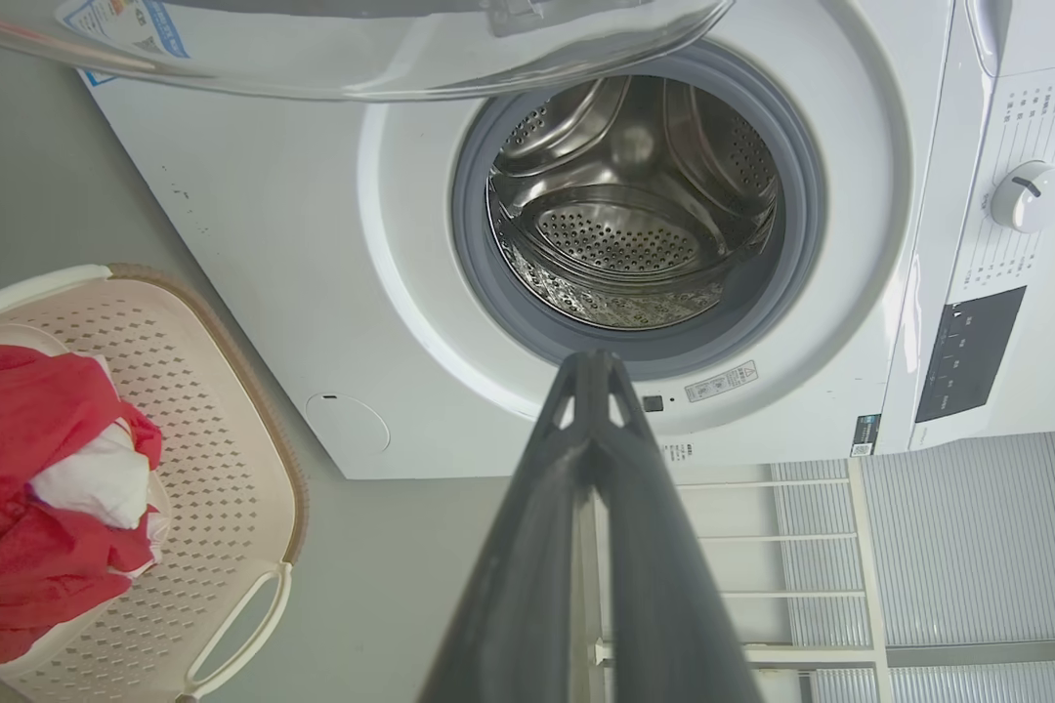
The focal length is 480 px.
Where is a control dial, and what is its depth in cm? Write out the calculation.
Pixel: (1030, 196)
Opposite edges: (1017, 230), (1043, 161)
Apparent size = √((1043 - 1017)² + (230 - 161)²) = 74 px
Physical size ≈ 5.6 cm
Distance = focal length · physical size / apparent size = 480 · 5.6 / 74 = 36.3 cm
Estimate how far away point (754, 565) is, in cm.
159.6
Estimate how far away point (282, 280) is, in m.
0.50
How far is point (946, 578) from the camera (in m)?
1.39
